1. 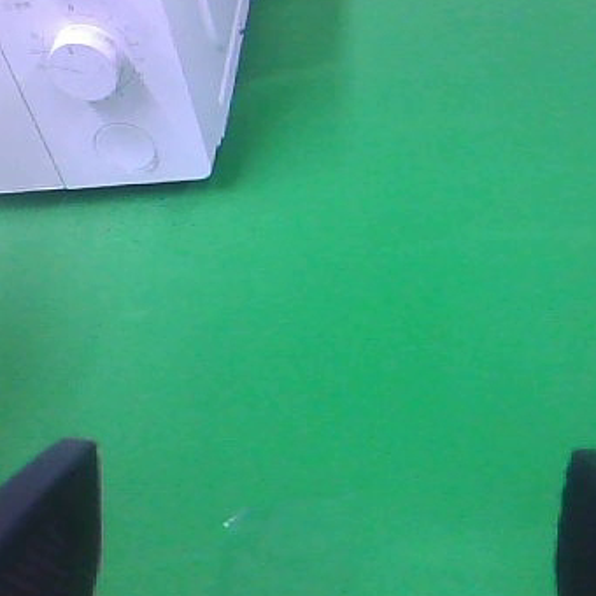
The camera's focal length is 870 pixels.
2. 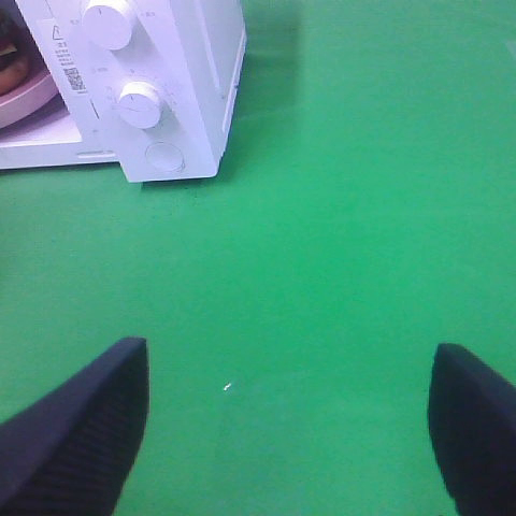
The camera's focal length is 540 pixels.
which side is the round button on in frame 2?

Left.

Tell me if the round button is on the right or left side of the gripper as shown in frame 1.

Left.

